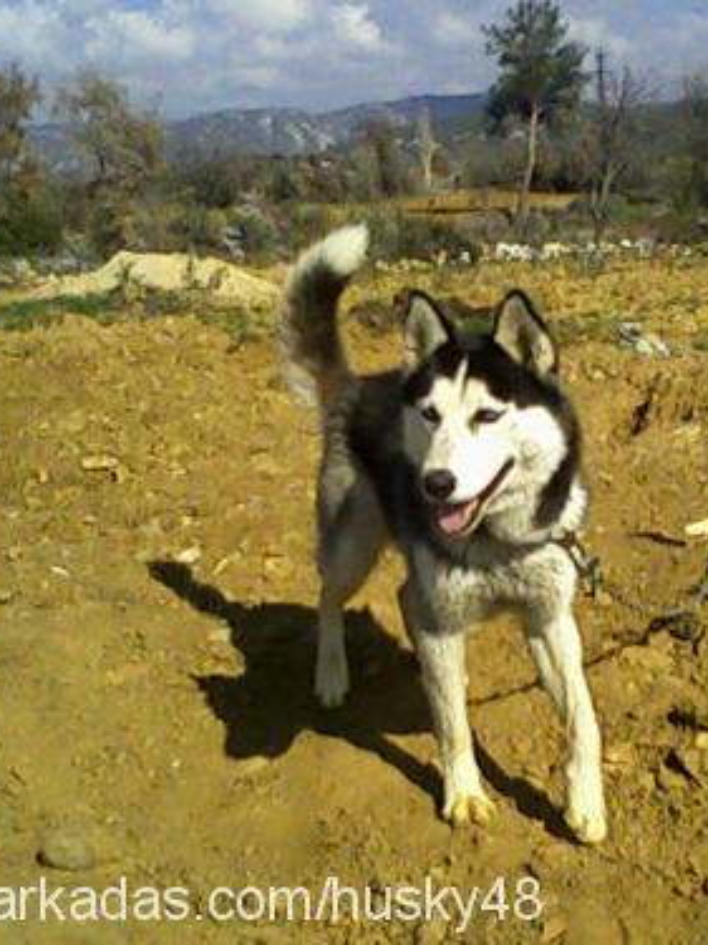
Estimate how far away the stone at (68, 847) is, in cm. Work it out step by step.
Edges: (36, 854), (93, 854)
True size ≈ 18.1 cm
Size in the image = 93 - 36 = 57 px
Focal length ≈ 1130 px
Distance from the camera = focal length * true size / size in the image = 1130 * 18.1 / 57 = 358.8 cm
